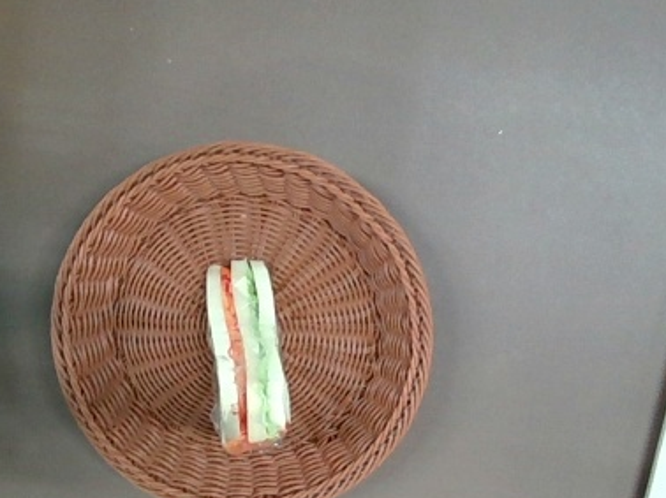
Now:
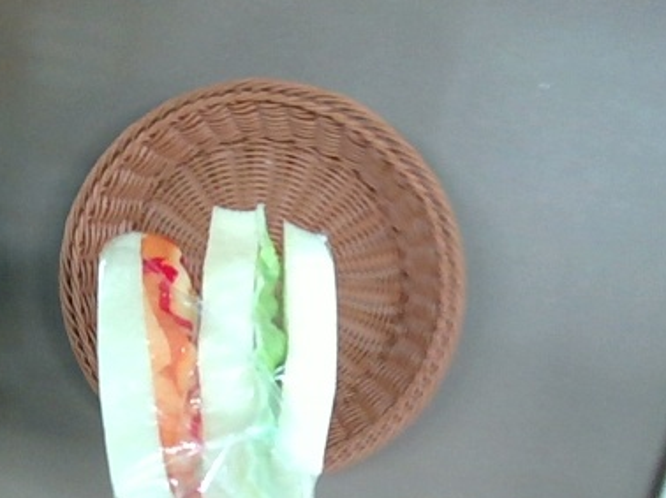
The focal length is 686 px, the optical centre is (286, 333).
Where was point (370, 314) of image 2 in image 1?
[349, 354]
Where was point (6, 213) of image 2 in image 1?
[0, 274]
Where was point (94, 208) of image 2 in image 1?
[81, 267]
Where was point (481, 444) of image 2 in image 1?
[463, 473]
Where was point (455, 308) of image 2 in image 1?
[425, 347]
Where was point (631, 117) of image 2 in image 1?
[584, 157]
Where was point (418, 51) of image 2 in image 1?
[379, 106]
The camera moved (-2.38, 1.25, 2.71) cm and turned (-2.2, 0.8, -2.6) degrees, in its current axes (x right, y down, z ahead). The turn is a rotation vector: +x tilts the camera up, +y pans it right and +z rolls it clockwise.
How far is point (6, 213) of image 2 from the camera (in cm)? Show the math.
In image 1: (0, 274)
Lens distortion: small
Corrected for the turn = (0, 274) rotated by (2.2, -0.8, 2.6) degrees = (-9, 234)
Shift in y = 234 - 213 = 21 px
Pixels from centre = 234 - 333 = -99 px
Depth = (focal length * move down - pixels from centre * move ahead) / shift = (686 * 1.25 - (-99) * 2.71) / 21 = (857.5 - (-268.29)) / 21 = 1125.79 / 21 = 53.6 cm
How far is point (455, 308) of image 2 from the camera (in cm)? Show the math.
In image 1: (425, 347)
Lens distortion: small
Corrected for the turn = (425, 347) rotated by (2.2, -0.8, 2.6) degrees = (415, 327)
Shift in x = 415 - 455 = -40 px
Pixels from centre = 415 - 286 = 129 px
Depth = (focal length * move right - pixels from centre * move ahead) / shift = (686 * (-2.38) - 129 * 2.71) / (-40) = (-1632.68 - 349.59) / (-40) = -1982.27 / (-40) = 49.6 cm
